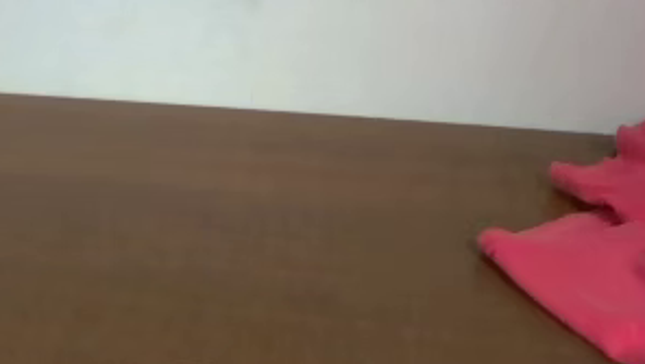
Looking at this photo, is the spot at pixel column 517, row 277 farther from the camera than the spot at pixel column 484, row 177? no
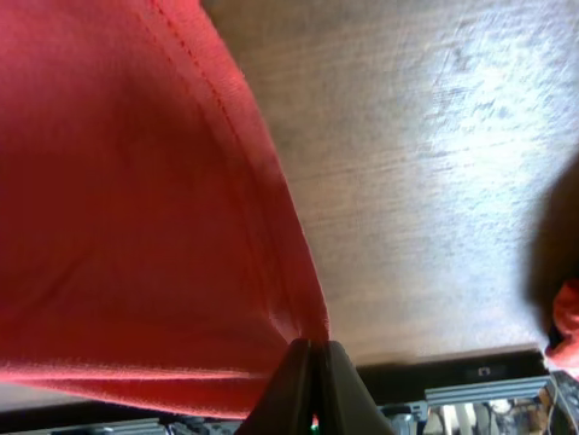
Looking at this photo, is the spot at pixel column 65, row 242 farther from the camera than the spot at pixel column 331, row 315? no
